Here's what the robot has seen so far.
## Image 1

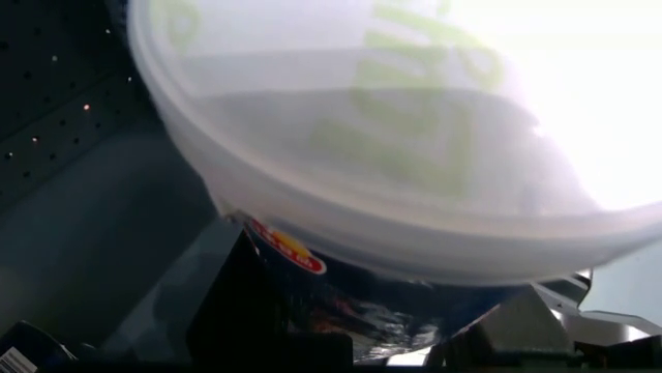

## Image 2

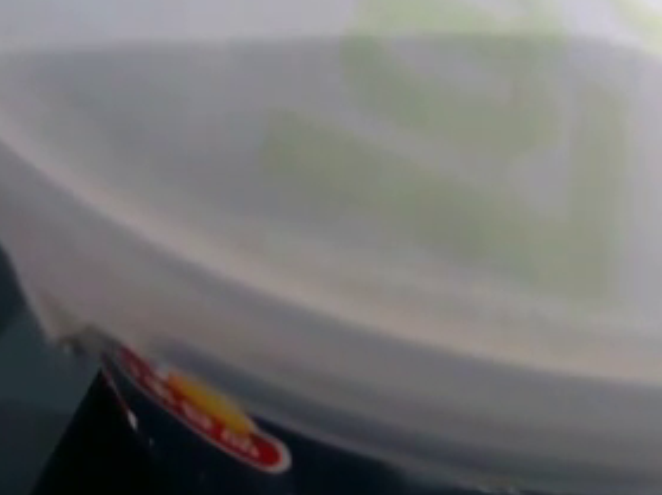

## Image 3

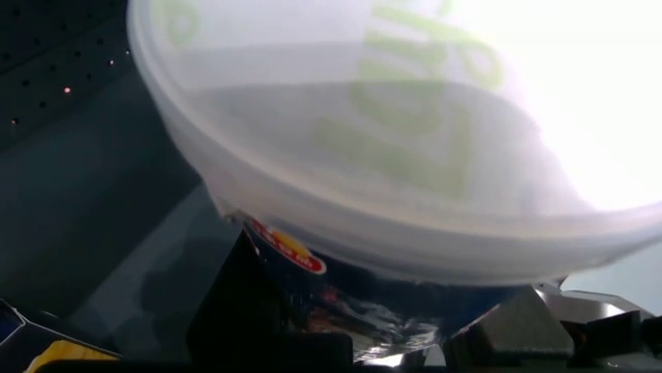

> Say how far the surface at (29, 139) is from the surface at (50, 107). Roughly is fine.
3cm
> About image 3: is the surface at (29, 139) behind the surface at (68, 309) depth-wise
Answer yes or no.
yes
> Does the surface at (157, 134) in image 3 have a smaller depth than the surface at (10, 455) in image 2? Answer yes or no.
no
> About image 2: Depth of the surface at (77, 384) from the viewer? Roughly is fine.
28cm
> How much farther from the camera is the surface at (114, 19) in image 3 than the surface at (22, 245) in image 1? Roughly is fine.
5cm
